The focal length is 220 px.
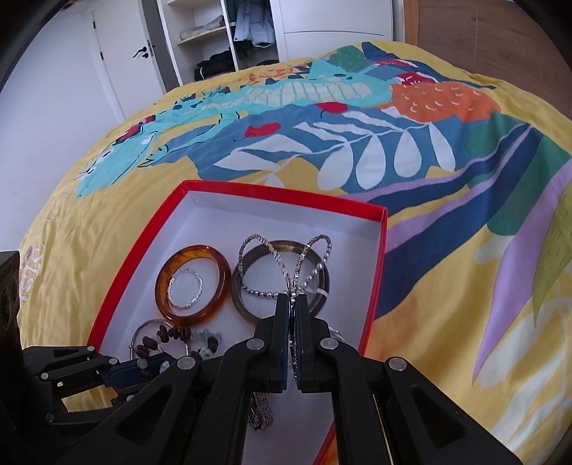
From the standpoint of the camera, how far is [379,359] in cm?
12.0

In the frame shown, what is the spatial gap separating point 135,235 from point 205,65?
1.560 metres

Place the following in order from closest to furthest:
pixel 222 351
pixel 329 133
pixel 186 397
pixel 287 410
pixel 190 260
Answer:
1. pixel 186 397
2. pixel 287 410
3. pixel 222 351
4. pixel 190 260
5. pixel 329 133

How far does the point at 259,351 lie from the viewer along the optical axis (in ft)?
0.241

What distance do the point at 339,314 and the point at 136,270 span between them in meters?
0.185

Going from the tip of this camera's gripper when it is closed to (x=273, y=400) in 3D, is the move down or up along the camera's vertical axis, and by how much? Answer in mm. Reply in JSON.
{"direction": "down", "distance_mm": 66}

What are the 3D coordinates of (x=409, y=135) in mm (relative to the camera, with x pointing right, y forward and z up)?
(171, 256, 157)

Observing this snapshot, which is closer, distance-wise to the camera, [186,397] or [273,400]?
[186,397]

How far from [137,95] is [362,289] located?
2288 millimetres

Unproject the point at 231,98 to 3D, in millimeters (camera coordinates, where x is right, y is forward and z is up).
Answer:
(-162, 494, 397)

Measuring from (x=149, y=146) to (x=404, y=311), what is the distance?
55.8 cm

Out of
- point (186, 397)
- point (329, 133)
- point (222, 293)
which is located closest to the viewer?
point (186, 397)

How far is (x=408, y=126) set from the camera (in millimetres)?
271

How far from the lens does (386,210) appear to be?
0.490ft

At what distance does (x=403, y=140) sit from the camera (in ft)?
0.826

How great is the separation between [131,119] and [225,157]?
1.006 meters

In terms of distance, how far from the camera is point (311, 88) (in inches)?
17.56

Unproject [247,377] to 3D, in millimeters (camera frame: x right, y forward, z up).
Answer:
(-15, 64, -45)

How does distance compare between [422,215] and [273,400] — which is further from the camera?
[422,215]

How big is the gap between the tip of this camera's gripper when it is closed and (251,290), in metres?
0.048

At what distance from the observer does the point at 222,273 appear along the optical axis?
0.174 meters

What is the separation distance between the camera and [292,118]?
13.17 inches

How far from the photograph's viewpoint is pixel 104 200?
0.988 ft

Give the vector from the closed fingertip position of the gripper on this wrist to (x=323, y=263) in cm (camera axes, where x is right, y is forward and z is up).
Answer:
(2.3, 3.7, 2.2)

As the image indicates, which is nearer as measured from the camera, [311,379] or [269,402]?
[311,379]

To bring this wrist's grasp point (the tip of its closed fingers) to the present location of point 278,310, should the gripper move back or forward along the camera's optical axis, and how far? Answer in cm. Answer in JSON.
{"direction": "back", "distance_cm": 2.6}

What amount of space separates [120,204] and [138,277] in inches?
7.63
